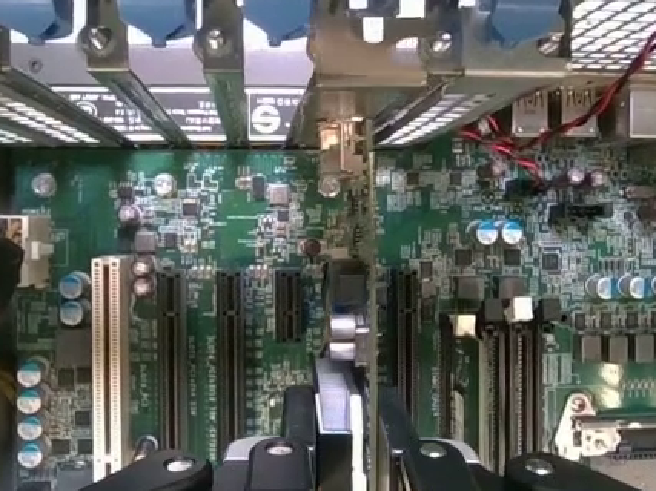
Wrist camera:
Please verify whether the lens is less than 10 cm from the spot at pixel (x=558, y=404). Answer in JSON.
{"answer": false}
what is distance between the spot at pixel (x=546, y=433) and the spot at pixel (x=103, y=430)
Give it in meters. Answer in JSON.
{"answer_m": 0.159}
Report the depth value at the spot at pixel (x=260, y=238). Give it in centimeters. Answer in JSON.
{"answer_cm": 21.5}
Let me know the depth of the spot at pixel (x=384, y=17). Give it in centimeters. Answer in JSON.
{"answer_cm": 10.9}
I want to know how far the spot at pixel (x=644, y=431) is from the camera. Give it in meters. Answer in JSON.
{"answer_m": 0.234}
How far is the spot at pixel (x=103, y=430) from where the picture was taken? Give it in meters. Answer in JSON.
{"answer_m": 0.199}
